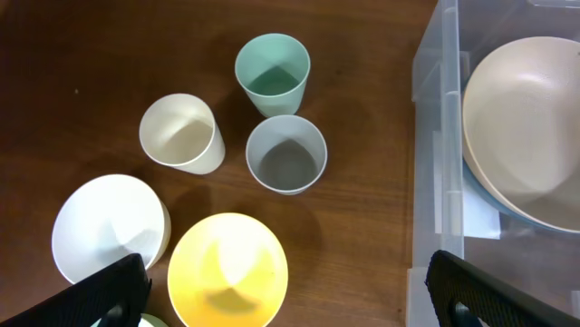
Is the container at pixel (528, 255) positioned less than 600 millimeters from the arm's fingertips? yes
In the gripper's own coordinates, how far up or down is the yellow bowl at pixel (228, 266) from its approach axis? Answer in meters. 0.178 meters down
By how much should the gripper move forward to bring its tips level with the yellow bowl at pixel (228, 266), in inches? roughly 7.0 inches
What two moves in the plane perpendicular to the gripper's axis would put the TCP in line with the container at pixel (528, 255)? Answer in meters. 0.265 meters right, 0.161 meters down
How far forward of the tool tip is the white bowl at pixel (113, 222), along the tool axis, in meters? roughly 0.216 meters
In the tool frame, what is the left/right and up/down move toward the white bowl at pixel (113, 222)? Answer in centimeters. 21.4 centimeters left, 14.8 centimeters down
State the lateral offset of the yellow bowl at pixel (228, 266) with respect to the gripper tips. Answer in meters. 0.069 meters left
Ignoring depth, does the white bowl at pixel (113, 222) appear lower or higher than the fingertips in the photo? higher
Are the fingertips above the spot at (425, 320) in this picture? yes
